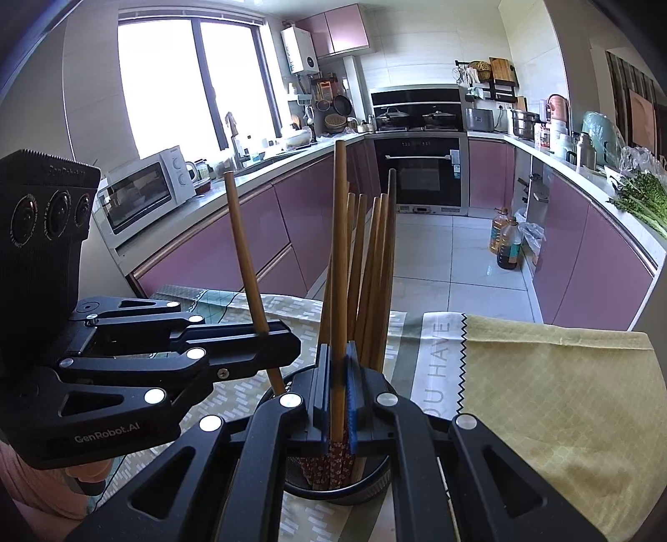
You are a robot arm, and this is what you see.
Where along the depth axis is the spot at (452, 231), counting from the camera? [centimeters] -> 190.3 cm.
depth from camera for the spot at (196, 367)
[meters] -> 0.081 m.
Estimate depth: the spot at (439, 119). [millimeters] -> 1727 mm.
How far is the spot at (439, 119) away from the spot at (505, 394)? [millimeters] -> 2315 mm.
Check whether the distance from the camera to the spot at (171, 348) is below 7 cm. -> No.
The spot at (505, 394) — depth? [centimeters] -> 19.2 cm.
